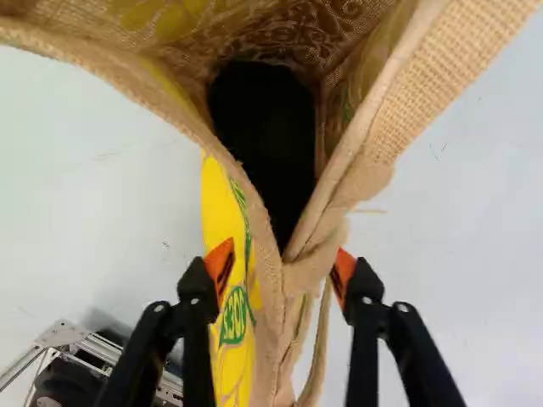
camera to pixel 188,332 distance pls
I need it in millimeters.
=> 103
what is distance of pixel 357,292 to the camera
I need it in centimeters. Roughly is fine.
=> 13
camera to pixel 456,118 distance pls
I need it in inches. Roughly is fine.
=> 14
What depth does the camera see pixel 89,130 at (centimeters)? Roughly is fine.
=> 35
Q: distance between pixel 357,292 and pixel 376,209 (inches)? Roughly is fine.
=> 12
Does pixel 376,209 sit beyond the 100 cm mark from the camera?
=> No
